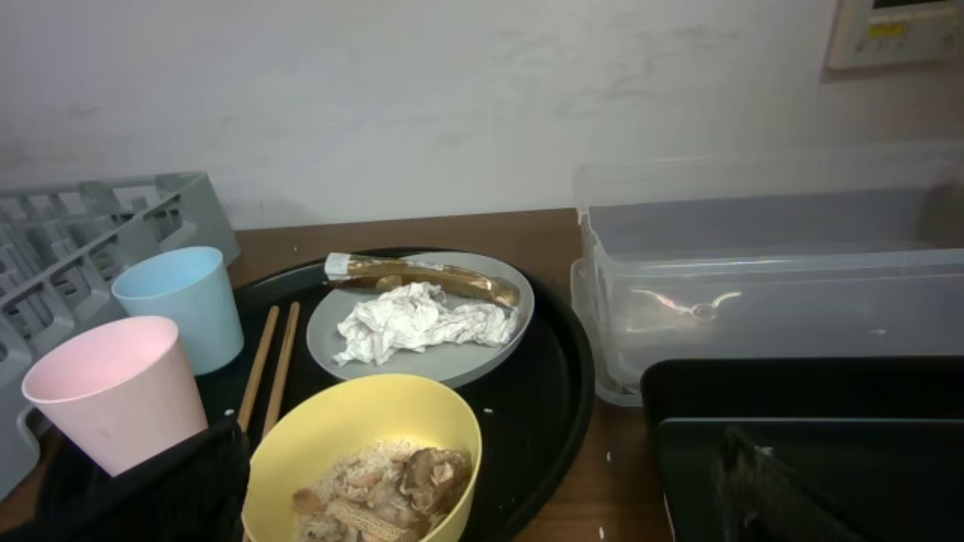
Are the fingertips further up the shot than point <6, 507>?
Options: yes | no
yes
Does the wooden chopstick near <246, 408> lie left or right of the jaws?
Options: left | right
left
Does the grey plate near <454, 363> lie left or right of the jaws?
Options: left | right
left
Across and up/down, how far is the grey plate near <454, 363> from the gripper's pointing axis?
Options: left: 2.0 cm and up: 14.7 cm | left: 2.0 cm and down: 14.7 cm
left: 2.0 cm and down: 14.7 cm
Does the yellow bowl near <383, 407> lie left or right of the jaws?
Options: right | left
left
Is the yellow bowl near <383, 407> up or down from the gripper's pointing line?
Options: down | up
down
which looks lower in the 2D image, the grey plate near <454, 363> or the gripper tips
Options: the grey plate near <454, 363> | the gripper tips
the gripper tips
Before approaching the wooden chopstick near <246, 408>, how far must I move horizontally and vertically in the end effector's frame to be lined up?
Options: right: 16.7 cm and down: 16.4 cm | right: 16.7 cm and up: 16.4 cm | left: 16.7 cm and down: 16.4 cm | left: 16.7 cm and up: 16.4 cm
left: 16.7 cm and down: 16.4 cm
